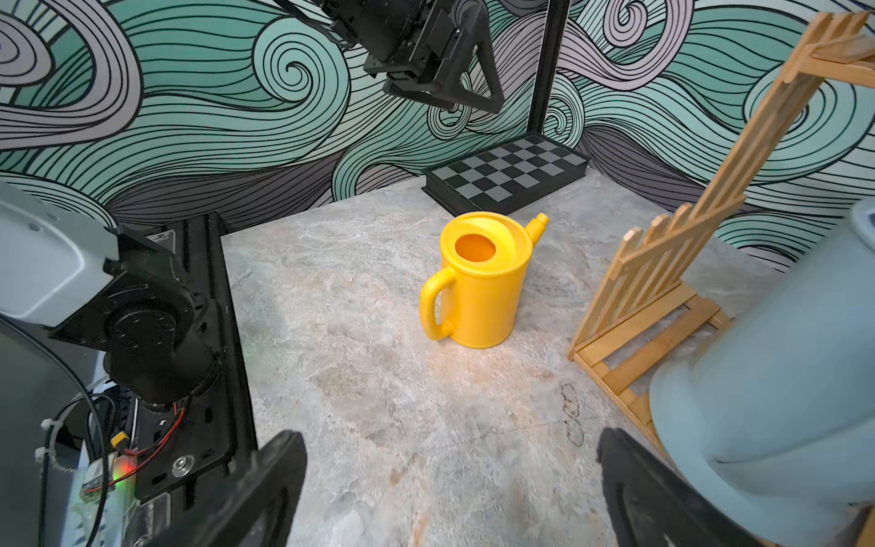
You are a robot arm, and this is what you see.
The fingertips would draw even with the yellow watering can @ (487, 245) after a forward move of 24 cm.
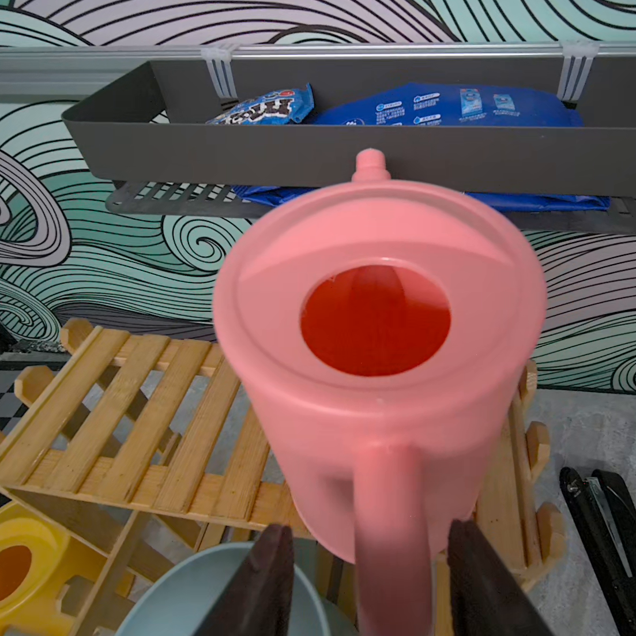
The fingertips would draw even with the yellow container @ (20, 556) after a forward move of 15 cm.
